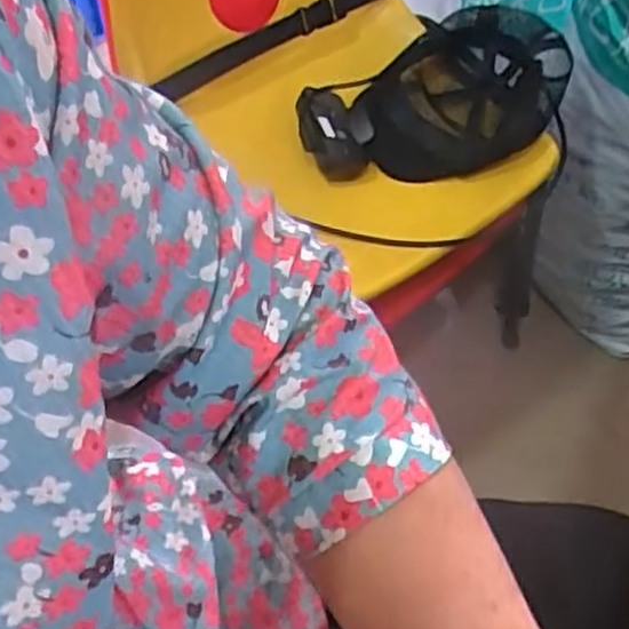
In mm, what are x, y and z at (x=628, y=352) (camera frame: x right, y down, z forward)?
(455, 54, 1138)

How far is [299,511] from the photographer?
0.969 ft

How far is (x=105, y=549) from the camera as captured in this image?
22.1cm

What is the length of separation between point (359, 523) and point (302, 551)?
28mm

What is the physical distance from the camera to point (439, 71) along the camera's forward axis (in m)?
0.854

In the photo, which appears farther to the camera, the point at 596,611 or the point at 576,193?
the point at 576,193

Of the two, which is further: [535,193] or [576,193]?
[576,193]

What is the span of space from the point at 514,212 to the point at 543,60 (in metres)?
0.179

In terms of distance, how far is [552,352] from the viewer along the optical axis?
1.184m

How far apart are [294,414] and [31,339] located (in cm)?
13.2

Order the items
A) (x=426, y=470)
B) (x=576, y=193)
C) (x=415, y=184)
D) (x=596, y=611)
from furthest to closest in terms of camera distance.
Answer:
(x=576, y=193)
(x=415, y=184)
(x=596, y=611)
(x=426, y=470)

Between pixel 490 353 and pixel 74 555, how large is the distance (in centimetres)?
106.0

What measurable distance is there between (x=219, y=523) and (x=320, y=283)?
0.177 meters

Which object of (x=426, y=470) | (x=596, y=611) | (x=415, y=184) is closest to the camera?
(x=426, y=470)

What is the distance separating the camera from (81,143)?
0.686 feet

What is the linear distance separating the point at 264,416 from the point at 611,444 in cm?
97.0

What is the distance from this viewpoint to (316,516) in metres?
0.291

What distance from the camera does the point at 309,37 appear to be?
837mm

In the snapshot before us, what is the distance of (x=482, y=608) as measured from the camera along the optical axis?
0.895 ft

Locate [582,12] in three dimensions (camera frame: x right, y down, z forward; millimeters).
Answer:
(302, -340, 866)

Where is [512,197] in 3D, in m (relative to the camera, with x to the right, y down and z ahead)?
(0.196, -0.116, 0.771)

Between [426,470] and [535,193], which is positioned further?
[535,193]

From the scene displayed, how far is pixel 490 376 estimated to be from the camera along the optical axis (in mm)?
1219
